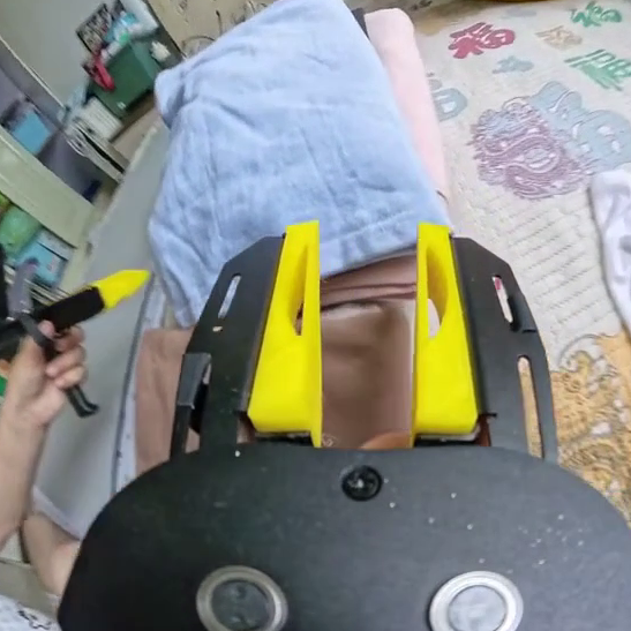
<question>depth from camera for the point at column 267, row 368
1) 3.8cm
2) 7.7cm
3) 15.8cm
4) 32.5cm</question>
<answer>2</answer>
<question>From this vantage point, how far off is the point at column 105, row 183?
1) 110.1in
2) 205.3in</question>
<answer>1</answer>
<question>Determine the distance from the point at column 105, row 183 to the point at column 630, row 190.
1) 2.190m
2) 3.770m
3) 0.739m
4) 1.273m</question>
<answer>2</answer>
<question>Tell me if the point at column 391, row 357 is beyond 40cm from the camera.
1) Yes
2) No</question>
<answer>2</answer>
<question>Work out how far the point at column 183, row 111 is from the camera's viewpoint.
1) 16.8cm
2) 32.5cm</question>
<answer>2</answer>
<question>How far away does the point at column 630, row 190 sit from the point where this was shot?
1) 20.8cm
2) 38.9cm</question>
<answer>1</answer>
